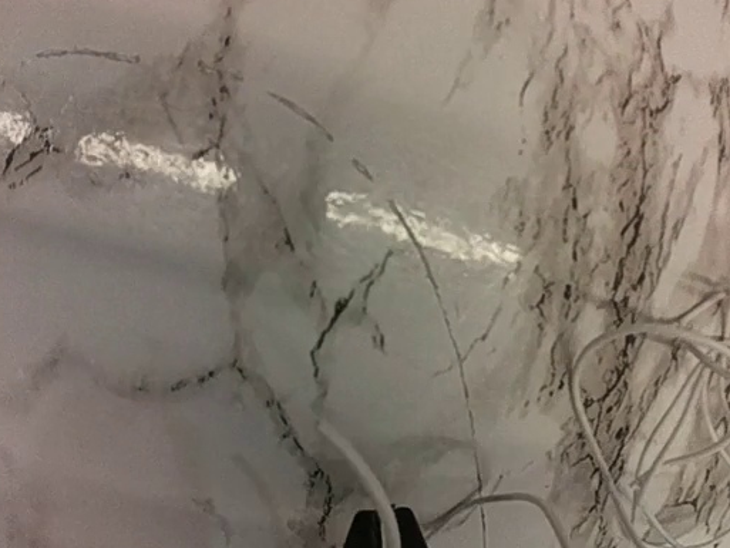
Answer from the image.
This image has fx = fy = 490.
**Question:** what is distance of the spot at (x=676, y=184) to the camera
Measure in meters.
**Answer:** about 0.101 meters

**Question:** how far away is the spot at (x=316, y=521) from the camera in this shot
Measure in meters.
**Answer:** about 0.101 meters

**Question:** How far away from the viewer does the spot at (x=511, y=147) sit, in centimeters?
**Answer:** about 9.3 centimeters

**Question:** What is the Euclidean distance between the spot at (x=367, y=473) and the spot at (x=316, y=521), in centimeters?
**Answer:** about 1.7 centimeters

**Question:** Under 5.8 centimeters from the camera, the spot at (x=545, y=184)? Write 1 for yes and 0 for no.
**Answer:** 0

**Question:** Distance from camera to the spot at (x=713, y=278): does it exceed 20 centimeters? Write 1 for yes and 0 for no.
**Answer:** 0

